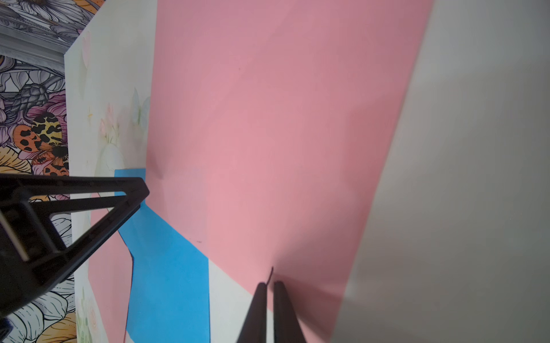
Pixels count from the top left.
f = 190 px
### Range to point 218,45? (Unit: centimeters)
11.8

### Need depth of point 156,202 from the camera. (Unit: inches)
7.2

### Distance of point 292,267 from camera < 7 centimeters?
no

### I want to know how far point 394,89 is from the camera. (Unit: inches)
2.5

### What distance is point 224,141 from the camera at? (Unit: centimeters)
11.8

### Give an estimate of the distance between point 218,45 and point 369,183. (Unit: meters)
0.114

